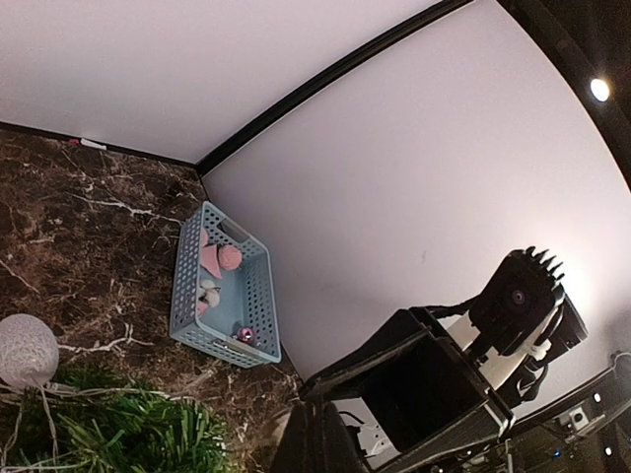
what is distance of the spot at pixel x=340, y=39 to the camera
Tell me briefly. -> The camera is 69.9 centimeters from the spot at pixel x=340, y=39.
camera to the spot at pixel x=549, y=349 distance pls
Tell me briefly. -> 19.3 centimeters, roughly.
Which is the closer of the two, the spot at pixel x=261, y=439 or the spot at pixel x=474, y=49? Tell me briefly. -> The spot at pixel x=261, y=439 is nearer.
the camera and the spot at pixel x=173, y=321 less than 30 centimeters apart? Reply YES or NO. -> NO
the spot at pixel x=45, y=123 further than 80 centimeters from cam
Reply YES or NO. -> NO
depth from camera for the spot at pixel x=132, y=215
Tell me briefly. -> About 57.3 centimeters from the camera.
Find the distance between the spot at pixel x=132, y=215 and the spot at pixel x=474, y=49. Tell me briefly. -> It's about 86.0 centimeters.
